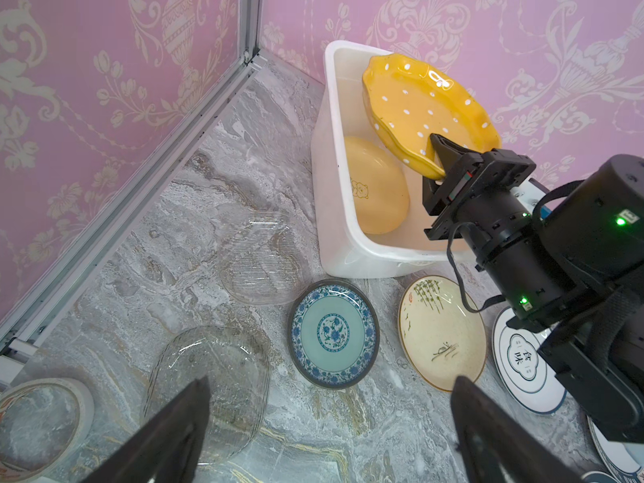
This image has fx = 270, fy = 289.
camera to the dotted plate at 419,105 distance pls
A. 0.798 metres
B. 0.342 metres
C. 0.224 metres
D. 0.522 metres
B

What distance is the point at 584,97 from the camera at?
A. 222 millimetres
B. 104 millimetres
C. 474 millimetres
C

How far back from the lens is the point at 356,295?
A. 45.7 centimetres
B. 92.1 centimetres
A

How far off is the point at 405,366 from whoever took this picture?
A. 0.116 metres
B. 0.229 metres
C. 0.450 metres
C

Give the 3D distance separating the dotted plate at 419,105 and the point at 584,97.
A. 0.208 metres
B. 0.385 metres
B

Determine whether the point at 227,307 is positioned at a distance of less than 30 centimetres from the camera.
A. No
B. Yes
A

